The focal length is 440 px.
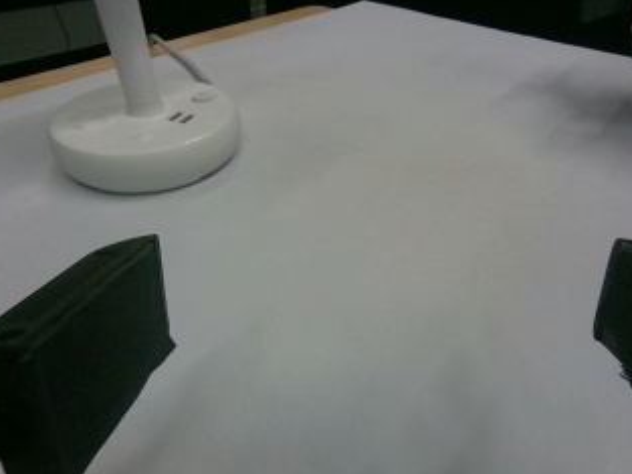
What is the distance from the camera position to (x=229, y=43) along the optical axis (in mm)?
500

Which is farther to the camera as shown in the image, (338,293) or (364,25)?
(364,25)

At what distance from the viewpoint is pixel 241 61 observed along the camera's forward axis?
0.455 meters

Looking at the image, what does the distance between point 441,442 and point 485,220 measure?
14.2cm

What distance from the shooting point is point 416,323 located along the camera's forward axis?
19.8 centimetres

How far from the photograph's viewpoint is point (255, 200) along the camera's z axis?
0.884ft

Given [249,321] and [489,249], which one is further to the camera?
[489,249]

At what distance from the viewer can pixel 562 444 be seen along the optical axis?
15.5 centimetres

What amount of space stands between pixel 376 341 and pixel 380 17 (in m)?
0.541

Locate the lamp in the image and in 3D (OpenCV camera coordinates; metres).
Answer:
(142, 136), at (-0.104, -0.061, 0.269)

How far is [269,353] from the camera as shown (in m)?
0.186

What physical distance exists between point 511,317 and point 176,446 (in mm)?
151

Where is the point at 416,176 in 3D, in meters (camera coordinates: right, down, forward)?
(0.068, -0.041, 0.292)

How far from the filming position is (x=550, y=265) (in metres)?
0.227

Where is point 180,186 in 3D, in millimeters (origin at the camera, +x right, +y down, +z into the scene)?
(-84, -32, 280)

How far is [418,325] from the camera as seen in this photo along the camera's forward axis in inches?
7.74

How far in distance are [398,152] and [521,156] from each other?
0.091m

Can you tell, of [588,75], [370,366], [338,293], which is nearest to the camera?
[370,366]
